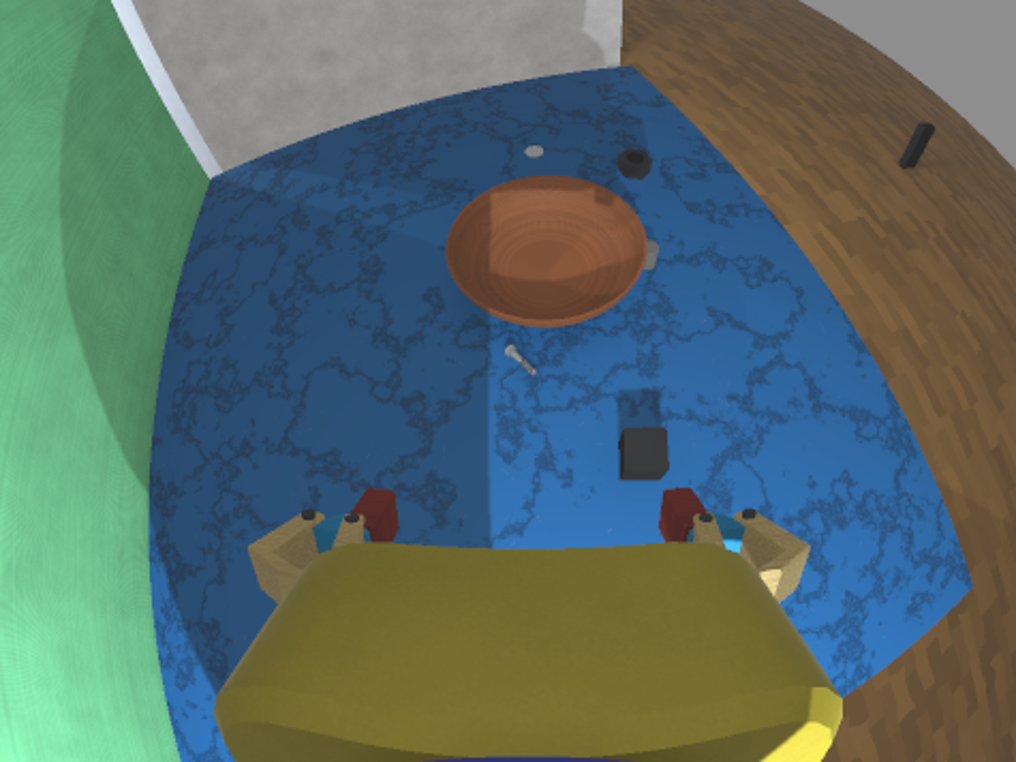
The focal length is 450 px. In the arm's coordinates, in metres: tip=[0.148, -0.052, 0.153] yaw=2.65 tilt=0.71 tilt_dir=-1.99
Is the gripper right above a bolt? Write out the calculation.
Bolt: pixel (516, 356)
Spot straight below the gripper: (544, 555)
Gap right in the image ≈ -0.023 m
Gap up in the image ≈ 0.176 m
Image right, in the arm's axes = (cos(yaw), sin(yaw)) = (cos(2.65), sin(2.65)) = (-0.882, 0.472)
Image up, in the arm's axes = (-sin(yaw), cos(yaw)) = (-0.472, -0.882)
Move = gap right × image right + gap up × image up = -0.023 × (-0.882, 0.472) + 0.176 × (-0.472, -0.882) = (-0.063, -0.166) m
New position = tip + move = (0.148, -0.052) + (-0.063, -0.166) = (0.085, -0.218) m
Length of the move = √((-0.063)² + (-0.166)²) = 0.178 m
Lined up (within 0.02 m)? 0.178 ≥ 0.02, so no
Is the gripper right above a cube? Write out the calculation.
Cube: pixel (642, 454)
Spot straight below the gripper: (544, 555)
Gap right in the image ≈ 0.076 m
Gap up in the image ≈ 0.071 m
Image right, in the arm's axes = (cos(yaw), sin(yaw)) = (cos(2.65), sin(2.65)) = (-0.882, 0.472)
Image up, in the arm's axes = (-sin(yaw), cos(yaw)) = (-0.472, -0.882)
Move = gap right × image right + gap up × image up = 0.076 × (-0.882, 0.472) + 0.071 × (-0.472, -0.882) = (-0.101, -0.027) m
New position = tip + move = (0.148, -0.052) + (-0.101, -0.027) = (0.047, -0.079) m
Length of the move = √((-0.101)² + (-0.027)²) = 0.105 m
Lined up (within 0.02 m)? 0.105 ≥ 0.02, so no
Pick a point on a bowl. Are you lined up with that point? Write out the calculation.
Bowl: pixel (546, 251)
Spot straight below the gripper: (544, 555)
Gap right in the image ≈ 0.008 m
Gap up in the image ≈ 0.306 m
Image right, in the arm's axes = (cos(yaw), sin(yaw)) = (cos(2.65), sin(2.65)) = (-0.882, 0.472)
Image up, in the arm's axes = (-sin(yaw), cos(yaw)) = (-0.472, -0.882)
Move = gap right × image right + gap up × image up = 0.008 × (-0.882, 0.472) + 0.306 × (-0.472, -0.882) = (-0.151, -0.266) m
New position = tip + move = (0.148, -0.052) + (-0.151, -0.266) = (-0.003, -0.318) m
Length of the move = √((-0.151)² + (-0.266)²) = 0.306 m
Lined up (within 0.02 m)? 0.306 ≥ 0.02, so no
